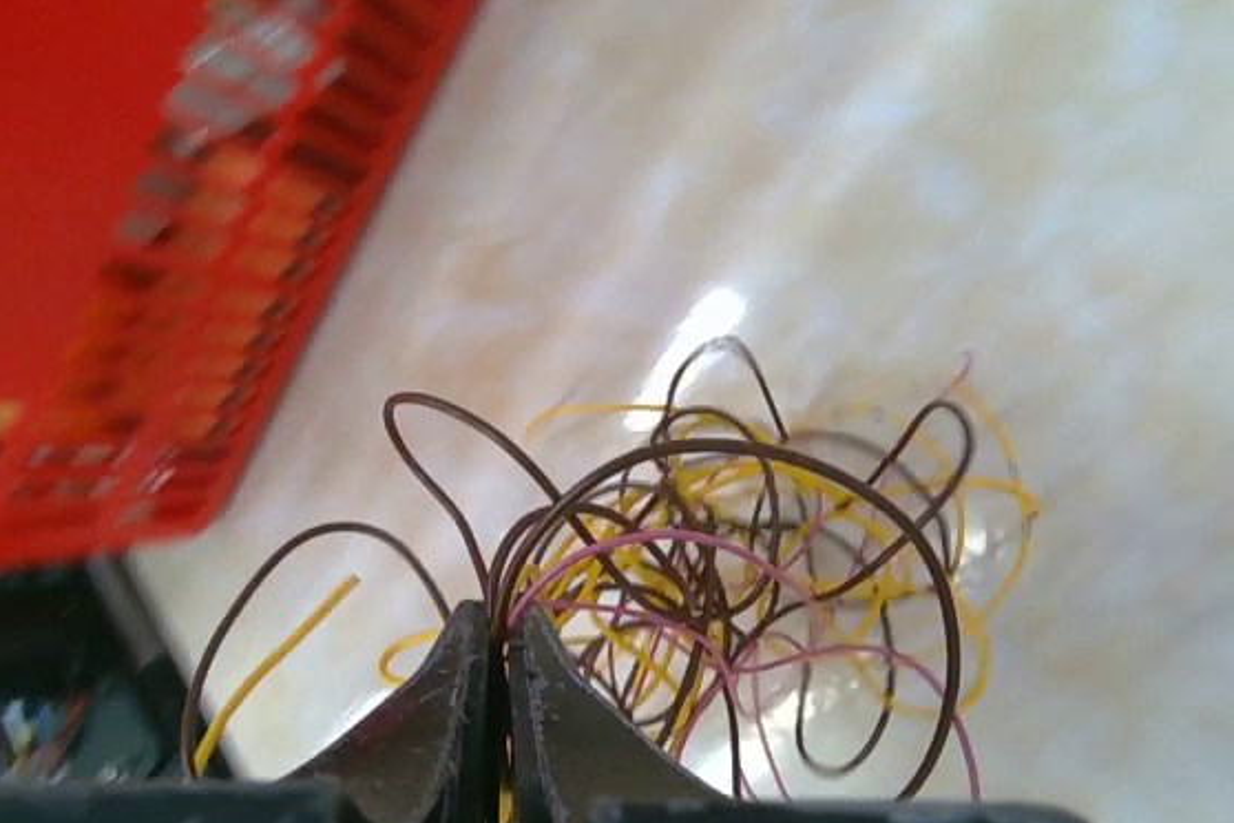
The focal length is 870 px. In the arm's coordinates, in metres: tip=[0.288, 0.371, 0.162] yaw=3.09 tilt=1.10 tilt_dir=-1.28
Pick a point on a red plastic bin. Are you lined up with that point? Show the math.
Red plastic bin: pixel (107, 173)
Where the gripper would land if lowered straight down: (761, 617)
Error right in the image ≈ -0.170 m
Error up in the image ≈ 0.139 m
Image right, in the arm's axes = (cos(yaw), sin(yaw)) = (cos(3.09), sin(3.09)) = (-0.999, 0.052)
Image up, in the arm's axes = (-sin(yaw), cos(yaw)) = (-0.052, -0.999)
Move = error right × image right + error up × image up = -0.170 × (-0.999, 0.052) + 0.139 × (-0.052, -0.999) = (0.163, -0.148) m
Goal = tip + move = (0.288, 0.371) + (0.163, -0.148) = (0.451, 0.223) m
Length of the move = √(0.163² + (-0.148)²) = 0.220 m
Lined up (within 0.02 m)? 0.220 ≥ 0.02, so no
